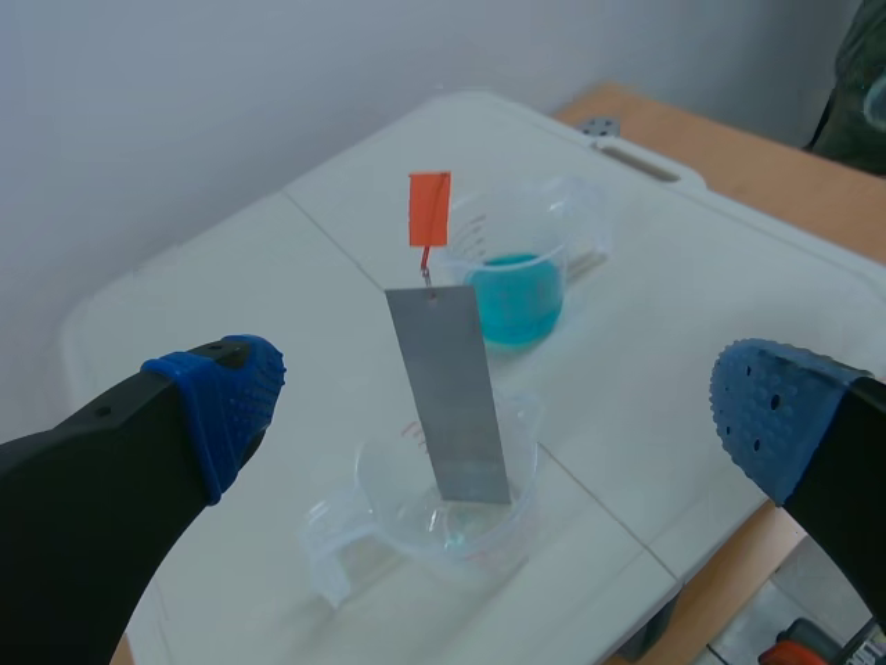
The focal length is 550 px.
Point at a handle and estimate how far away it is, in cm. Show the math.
Location: (339, 520)
Edge pixels: (314, 589), (354, 487)
Size in pixels = √((354 − 314)² + (589 − 487)²) = 110 px
True size ≈ 6.6 cm
Depth = focal length × true size ÷ size in pixels = 550 × 6.6 ÷ 110 = 33.0 cm
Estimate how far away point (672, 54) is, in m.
1.041
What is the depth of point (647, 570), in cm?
29.6
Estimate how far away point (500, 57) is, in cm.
85.9
